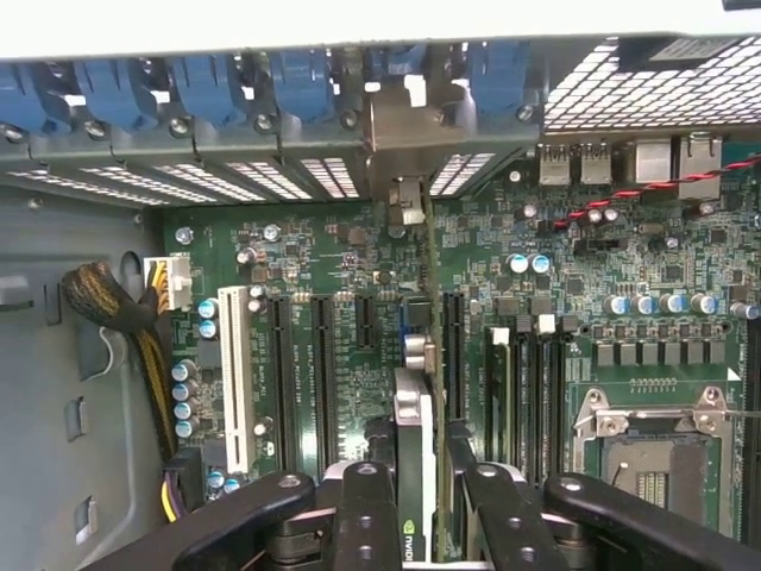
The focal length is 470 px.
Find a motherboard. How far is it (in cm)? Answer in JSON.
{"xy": [596, 333], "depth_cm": 21.8}
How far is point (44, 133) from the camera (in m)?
0.11
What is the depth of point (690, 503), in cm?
22.4
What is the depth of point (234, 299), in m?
0.21
